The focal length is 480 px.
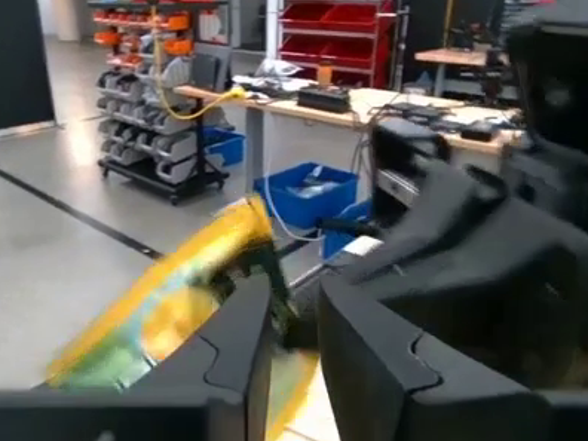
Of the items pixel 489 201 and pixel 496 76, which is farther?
pixel 496 76

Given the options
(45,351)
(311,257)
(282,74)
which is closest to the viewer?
(45,351)

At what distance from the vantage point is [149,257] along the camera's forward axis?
249.1 cm

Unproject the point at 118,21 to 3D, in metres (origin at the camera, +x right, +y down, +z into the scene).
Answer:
(-1.097, -1.241, 2.884)

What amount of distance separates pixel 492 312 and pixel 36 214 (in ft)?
10.620

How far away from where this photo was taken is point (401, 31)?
458.3 centimetres

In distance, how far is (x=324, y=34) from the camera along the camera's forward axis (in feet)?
15.591

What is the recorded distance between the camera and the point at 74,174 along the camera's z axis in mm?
3549

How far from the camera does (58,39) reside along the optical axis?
4.862 m

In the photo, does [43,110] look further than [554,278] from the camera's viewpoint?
Yes

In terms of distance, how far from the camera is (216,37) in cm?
281.6

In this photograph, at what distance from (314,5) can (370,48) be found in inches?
30.94

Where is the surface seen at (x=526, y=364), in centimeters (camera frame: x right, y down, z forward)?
(6.9, 4.3, 14.9)

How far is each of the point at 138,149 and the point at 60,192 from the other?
0.674 m

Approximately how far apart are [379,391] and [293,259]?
247.7 centimetres

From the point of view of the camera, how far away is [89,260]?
2432 millimetres

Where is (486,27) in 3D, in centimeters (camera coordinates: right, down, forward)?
(161.2, -163.2, 417.2)

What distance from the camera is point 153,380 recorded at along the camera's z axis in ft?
0.201

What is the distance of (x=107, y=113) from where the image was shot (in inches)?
126.93

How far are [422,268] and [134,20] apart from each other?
3062 millimetres

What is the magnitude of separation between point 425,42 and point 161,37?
2.750 metres

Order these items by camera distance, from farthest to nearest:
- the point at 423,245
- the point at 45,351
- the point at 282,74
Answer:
the point at 282,74
the point at 45,351
the point at 423,245

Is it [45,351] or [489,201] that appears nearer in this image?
[489,201]
